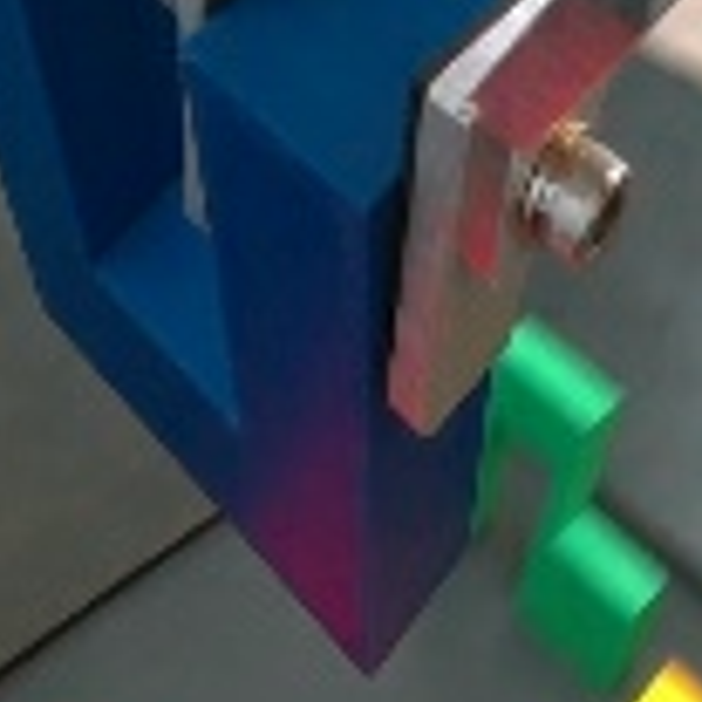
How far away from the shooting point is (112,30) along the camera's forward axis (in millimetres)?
179

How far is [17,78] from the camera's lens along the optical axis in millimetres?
176

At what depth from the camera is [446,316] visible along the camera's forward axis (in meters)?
0.12

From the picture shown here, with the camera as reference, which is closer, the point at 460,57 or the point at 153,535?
the point at 460,57

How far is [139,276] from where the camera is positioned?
0.650ft

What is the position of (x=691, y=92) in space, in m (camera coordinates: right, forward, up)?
(0.211, 0.695, 0.120)

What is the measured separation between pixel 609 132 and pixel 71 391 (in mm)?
376

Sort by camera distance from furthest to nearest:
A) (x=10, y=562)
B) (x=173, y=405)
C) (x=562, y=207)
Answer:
(x=10, y=562)
(x=173, y=405)
(x=562, y=207)

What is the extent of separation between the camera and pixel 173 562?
0.54m

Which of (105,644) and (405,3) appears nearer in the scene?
(405,3)

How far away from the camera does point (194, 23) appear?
135 mm

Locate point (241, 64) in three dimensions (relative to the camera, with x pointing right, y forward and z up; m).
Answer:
(-0.013, 0.127, 0.025)

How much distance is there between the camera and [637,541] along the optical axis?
0.64m

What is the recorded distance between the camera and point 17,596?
1.563ft

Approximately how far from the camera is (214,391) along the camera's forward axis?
186mm

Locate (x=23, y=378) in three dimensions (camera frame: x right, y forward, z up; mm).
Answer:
(-153, 492, -10)

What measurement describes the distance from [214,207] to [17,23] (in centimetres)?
4.7

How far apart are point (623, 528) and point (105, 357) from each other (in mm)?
480

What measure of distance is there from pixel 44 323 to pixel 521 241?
419mm

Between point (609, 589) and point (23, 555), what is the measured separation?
28.5 cm

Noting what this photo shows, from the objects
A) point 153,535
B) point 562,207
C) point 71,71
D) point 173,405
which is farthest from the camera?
point 153,535

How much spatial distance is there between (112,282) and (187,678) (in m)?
0.33

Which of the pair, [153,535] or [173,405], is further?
[153,535]
